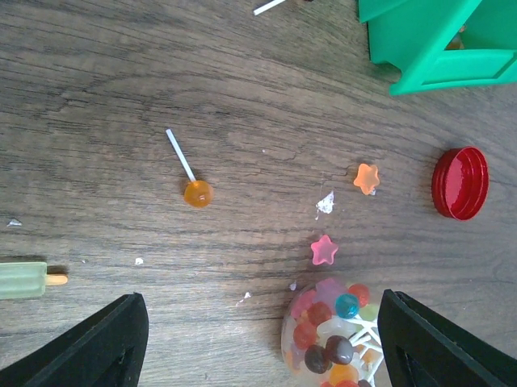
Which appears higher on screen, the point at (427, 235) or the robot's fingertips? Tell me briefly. The point at (427, 235) is higher in the photo.
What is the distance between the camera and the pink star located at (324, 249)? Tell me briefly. I'd say 21.6 cm.
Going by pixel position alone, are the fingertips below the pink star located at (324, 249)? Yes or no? Yes.
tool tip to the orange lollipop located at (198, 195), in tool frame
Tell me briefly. Looks like 3.4 cm left, 0.1 cm up and 8.1 cm forward.
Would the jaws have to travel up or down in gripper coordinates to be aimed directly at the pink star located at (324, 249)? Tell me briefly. It's down.
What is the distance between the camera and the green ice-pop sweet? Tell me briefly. It's 13.6 cm away.
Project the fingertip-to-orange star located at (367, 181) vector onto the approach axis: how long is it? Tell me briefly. About 14.1 cm.
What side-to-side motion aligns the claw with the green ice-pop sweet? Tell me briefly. Probably 10.4 cm left.
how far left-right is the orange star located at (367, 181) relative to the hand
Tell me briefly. 7.6 cm right, roughly.
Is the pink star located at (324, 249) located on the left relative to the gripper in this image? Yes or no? no
